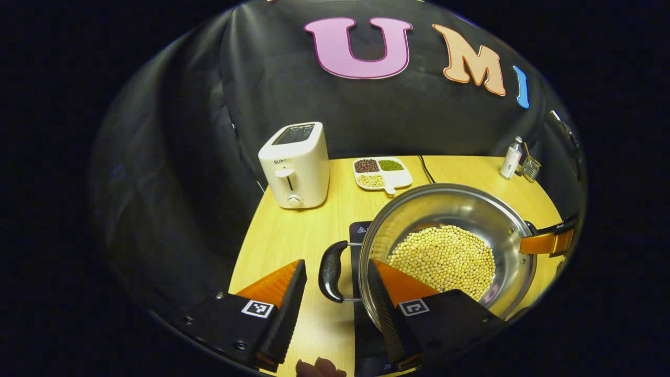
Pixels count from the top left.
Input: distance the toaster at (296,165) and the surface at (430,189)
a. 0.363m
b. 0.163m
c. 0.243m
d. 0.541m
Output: c. 0.243m
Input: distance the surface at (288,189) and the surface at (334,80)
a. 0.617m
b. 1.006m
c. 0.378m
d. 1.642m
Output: c. 0.378m
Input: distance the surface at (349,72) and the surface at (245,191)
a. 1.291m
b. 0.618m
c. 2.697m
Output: b. 0.618m
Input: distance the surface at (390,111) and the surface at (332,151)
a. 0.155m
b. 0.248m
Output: b. 0.248m
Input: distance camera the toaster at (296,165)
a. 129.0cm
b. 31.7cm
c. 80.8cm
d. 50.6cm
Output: b. 31.7cm
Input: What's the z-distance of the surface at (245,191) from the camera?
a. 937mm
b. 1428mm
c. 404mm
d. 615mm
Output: d. 615mm
